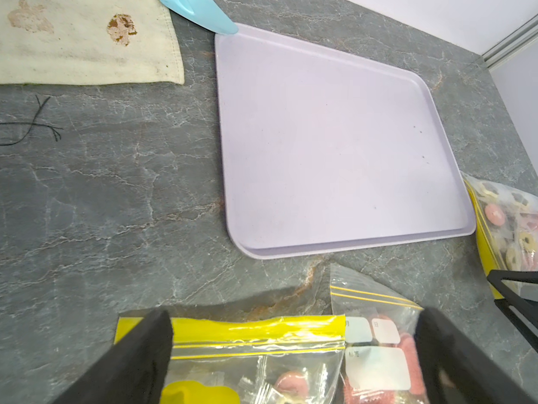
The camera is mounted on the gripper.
The blue spatula at pixel (194, 5) or the yellow zip strip at pixel (265, 353): which one is nearer the fingertips? the yellow zip strip
